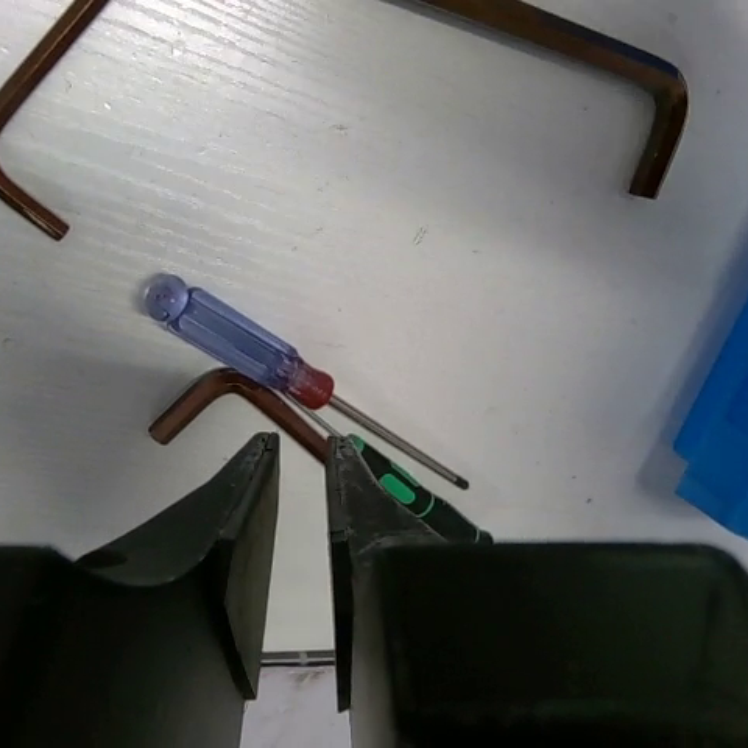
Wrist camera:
Would the test x < width / 2 evaluate to true for the brown hex key at (0, 102)?
A. yes
B. no
A
Would a rule saying the gripper must be to the left of the brown hex key at (0, 102), in the camera's view, be satisfied?
A. yes
B. no
B
First claim: the brown hex key at (0, 102) is not nearer the camera than the dark green-marked screwdriver at (430, 507). Second claim: the dark green-marked screwdriver at (430, 507) is not nearer the camera than the brown hex key at (0, 102). Which is mistaken, the second claim or the first claim?
A. the second claim
B. the first claim
B
